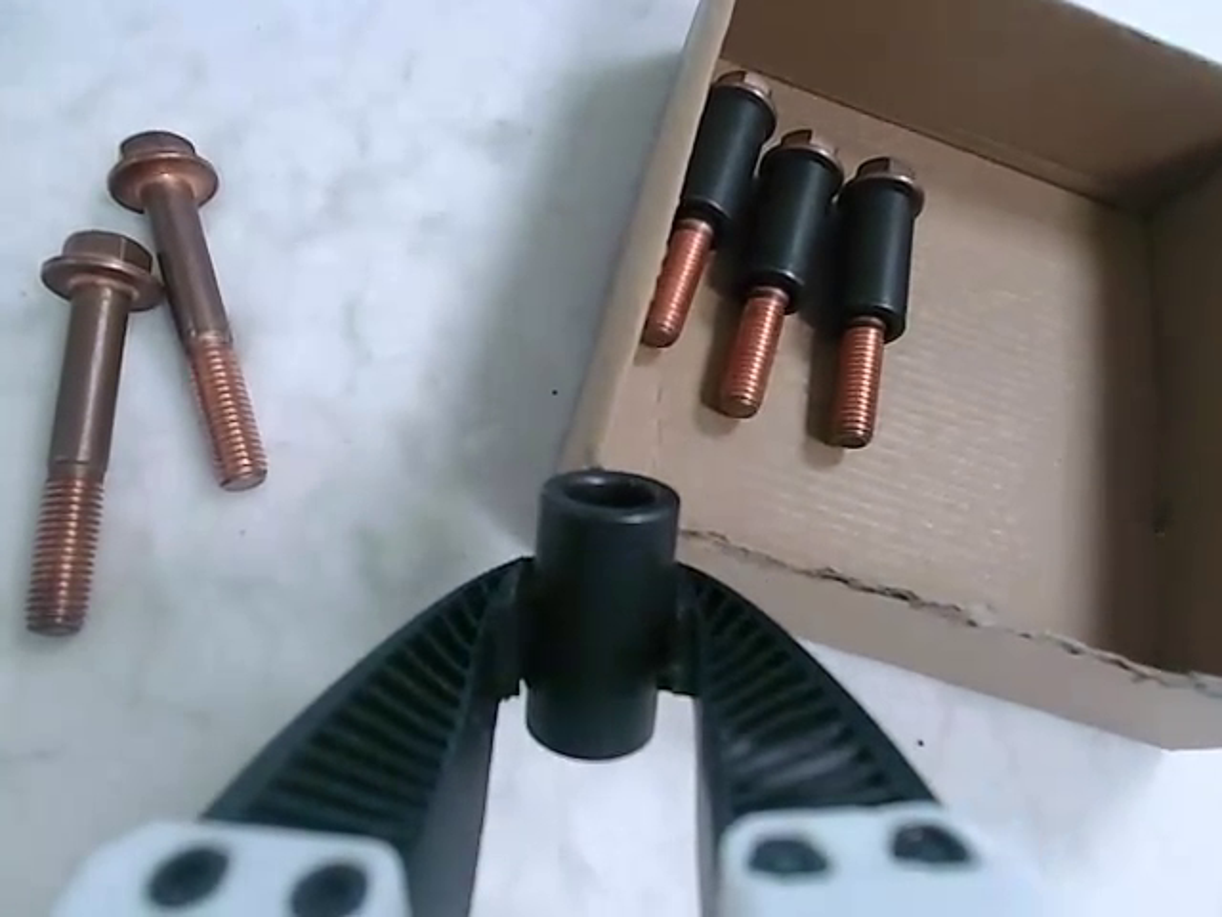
The smooth black tubular sleeve measures 0.02 m across.
The cardboard box at (1032, 400) and the smooth black tubular sleeve at (606, 547) are 0.15 m apart.
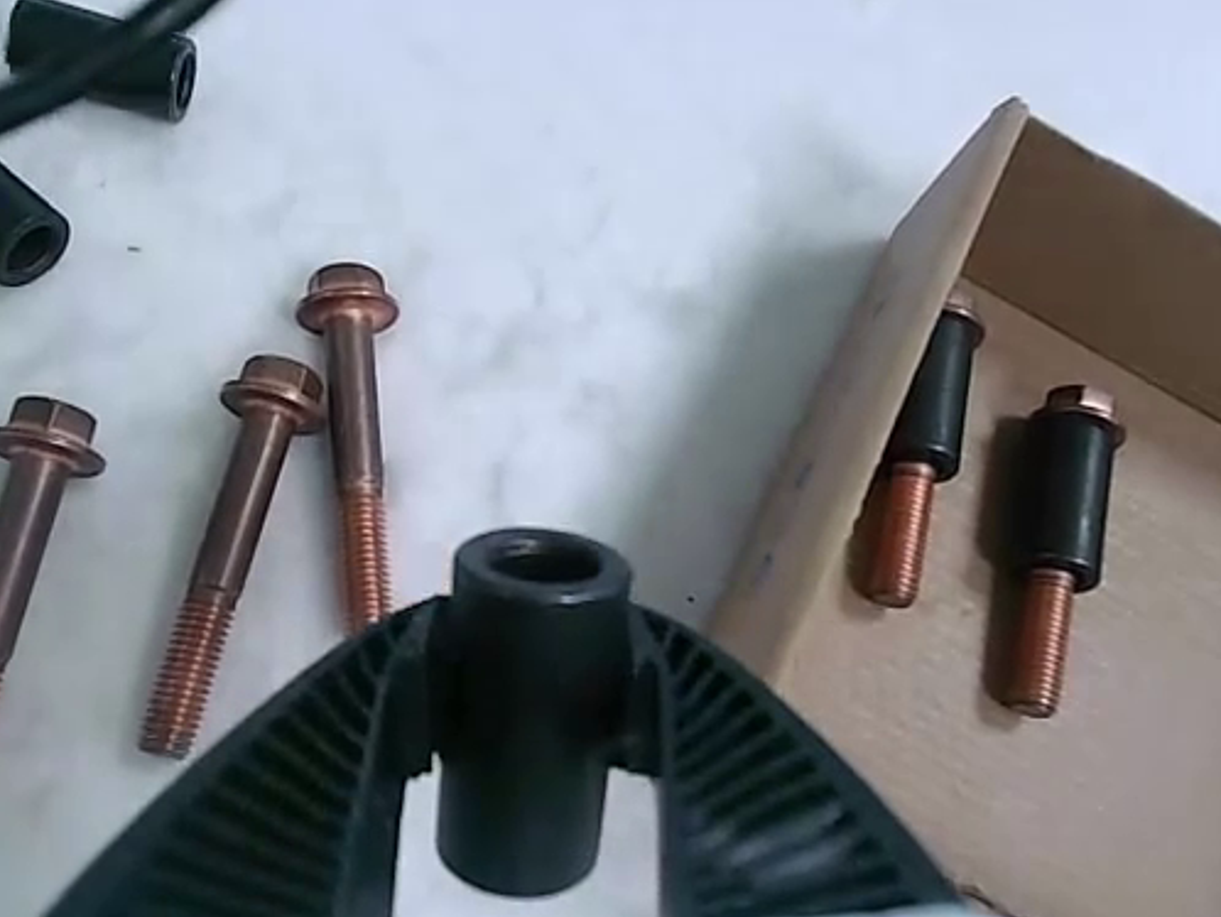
The black sleeve measures 0.02 m across.
The black sleeve at (538, 722) and the cardboard box at (878, 391) are 0.11 m apart.
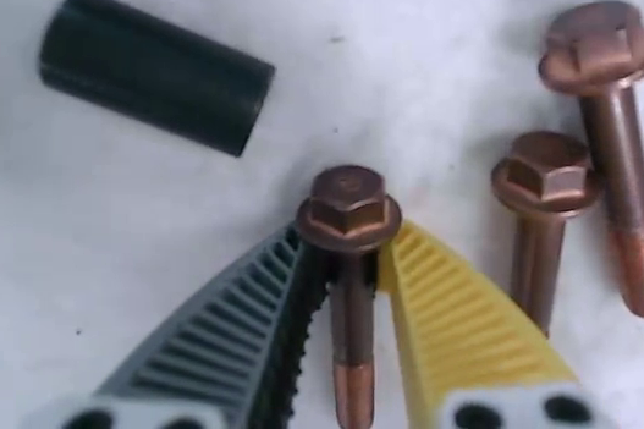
The loose black sleeve measures 0.02 m across.
